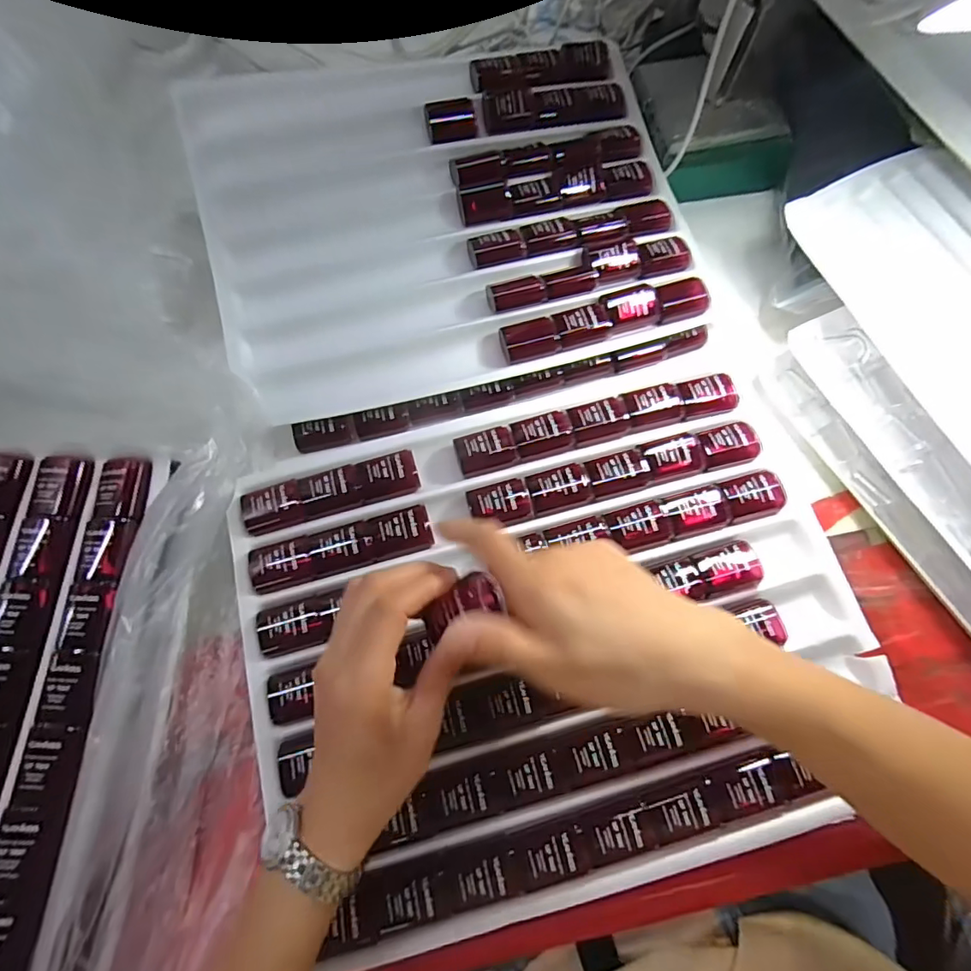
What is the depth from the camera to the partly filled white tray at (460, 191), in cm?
42.6
